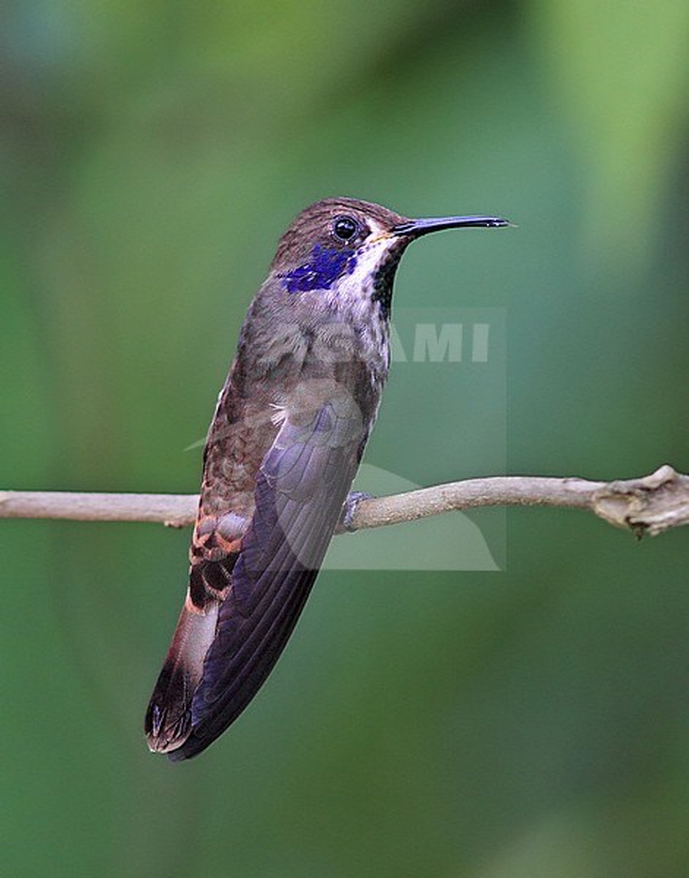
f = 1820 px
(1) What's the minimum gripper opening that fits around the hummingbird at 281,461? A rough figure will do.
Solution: roughly 1 inch
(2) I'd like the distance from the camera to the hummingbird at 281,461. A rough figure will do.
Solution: It's 12 inches away.
